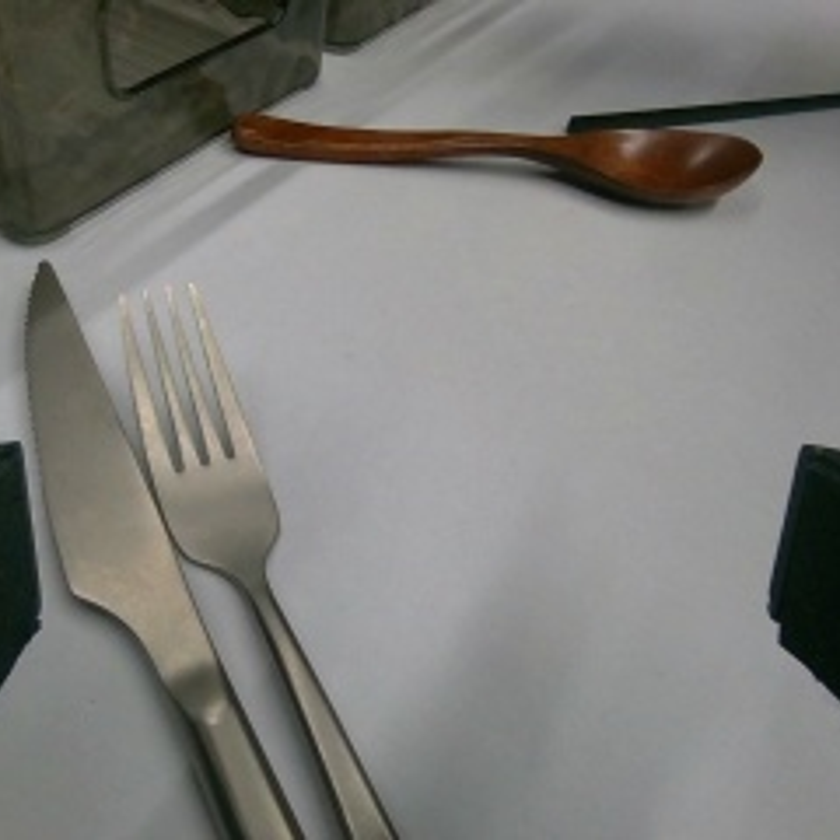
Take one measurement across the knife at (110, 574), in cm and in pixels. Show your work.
Physical size ≈ 1.9 cm
Edges: (75, 590), (168, 550)
Apparent size = √((168 − 75)² + (590 − 550)²) = 101 px
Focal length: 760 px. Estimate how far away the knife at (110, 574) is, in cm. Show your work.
Distance from the camera = focal length × physical size / apparent size = 760 × 1.9 / 101 = 14.3 cm
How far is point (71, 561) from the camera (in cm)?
14.8
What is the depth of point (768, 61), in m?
0.361
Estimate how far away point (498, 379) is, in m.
0.202
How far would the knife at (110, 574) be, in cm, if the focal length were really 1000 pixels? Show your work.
Distance from the camera = focal length × physical size / apparent size = 1000 × 1.9 / 101 = 18.8 cm
